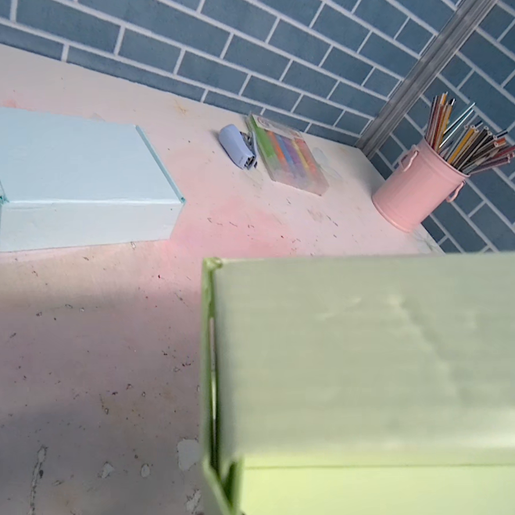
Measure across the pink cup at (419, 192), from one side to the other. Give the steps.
True size ≈ 8.8 cm
Edge pixels: (395, 171), (436, 207)
Apparent size = √((436 - 395)² + (207 - 171)²) = 55 px
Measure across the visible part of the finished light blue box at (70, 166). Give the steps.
True size ≈ 11.3 cm
Edge pixels: (67, 115), (77, 246)
Apparent size = √((77 - 67)² + (246 - 115)²) = 131 px
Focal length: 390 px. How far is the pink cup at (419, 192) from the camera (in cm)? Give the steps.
Distance from the camera = focal length × true size / apparent size = 390 × 8.8 / 55 = 62.4 cm
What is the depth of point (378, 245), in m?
0.598
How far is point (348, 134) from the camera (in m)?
0.860
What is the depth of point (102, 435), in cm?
24.3
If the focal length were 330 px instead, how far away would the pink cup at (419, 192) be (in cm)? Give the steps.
Distance from the camera = focal length × true size / apparent size = 330 × 8.8 / 55 = 52.8 cm
